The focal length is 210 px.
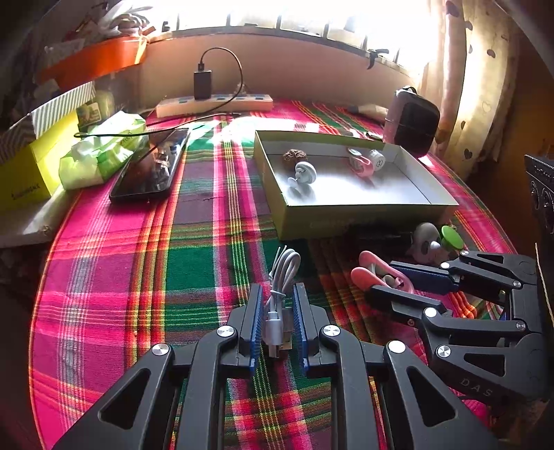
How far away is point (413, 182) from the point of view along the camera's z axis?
0.908ft

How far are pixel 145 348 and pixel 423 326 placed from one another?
16.5 cm

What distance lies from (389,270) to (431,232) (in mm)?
84

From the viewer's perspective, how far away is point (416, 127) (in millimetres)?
307

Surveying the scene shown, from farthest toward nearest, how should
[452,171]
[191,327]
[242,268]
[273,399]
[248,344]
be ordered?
[452,171], [242,268], [191,327], [273,399], [248,344]

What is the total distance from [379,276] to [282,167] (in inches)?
6.55

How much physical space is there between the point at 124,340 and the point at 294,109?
1.710 feet

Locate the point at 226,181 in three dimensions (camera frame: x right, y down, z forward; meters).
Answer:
(-0.053, -0.057, 0.217)

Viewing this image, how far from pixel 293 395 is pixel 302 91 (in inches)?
26.63

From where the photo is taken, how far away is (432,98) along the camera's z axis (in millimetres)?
420

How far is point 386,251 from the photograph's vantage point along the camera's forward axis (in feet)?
0.520

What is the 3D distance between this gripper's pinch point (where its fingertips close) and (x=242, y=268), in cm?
3.5

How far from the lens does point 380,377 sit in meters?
0.061

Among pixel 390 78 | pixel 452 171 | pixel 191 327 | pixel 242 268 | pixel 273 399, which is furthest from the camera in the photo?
pixel 390 78

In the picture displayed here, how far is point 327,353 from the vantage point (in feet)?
0.230

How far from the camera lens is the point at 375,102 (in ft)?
1.882

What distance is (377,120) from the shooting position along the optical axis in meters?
0.497

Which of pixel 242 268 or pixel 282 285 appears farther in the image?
pixel 242 268

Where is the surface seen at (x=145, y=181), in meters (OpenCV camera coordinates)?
(-0.140, -0.057, 0.191)

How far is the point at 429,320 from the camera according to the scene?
0.084m

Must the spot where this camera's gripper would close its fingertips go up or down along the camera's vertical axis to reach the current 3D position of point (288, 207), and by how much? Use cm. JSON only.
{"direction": "up", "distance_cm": 5.4}

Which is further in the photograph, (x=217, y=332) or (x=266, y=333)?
(x=266, y=333)

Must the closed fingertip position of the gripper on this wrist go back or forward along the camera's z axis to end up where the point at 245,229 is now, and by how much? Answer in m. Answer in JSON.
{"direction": "forward", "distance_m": 0.046}

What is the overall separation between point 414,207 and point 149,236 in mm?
246

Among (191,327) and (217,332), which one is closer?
(217,332)

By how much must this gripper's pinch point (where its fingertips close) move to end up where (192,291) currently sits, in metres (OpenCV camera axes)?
(-0.057, 0.004, 0.005)

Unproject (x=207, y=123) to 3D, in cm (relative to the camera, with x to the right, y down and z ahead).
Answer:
(-12.3, -19.8, 32.8)
